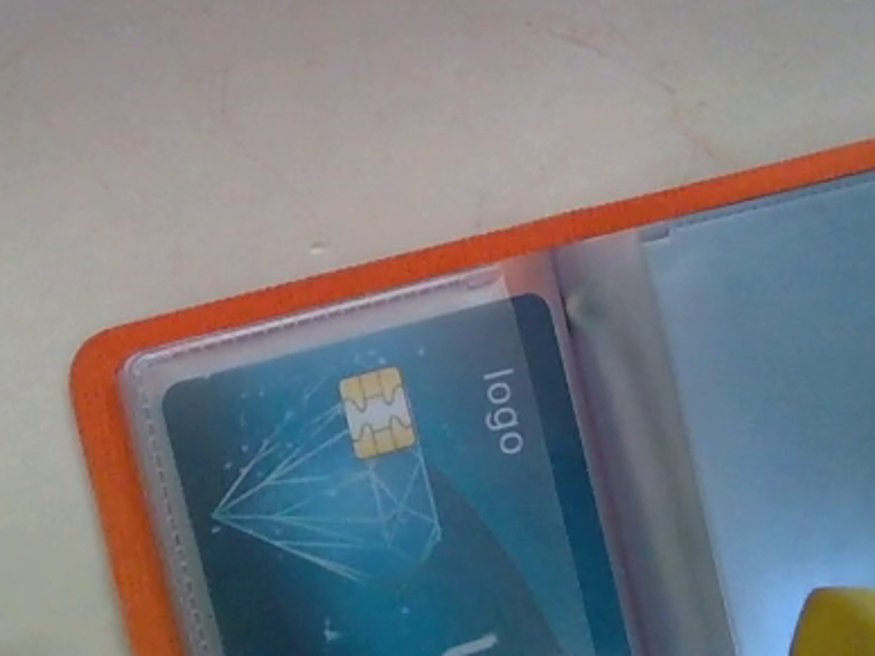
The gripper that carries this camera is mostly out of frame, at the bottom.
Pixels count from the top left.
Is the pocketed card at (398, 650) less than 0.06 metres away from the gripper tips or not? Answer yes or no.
Yes.
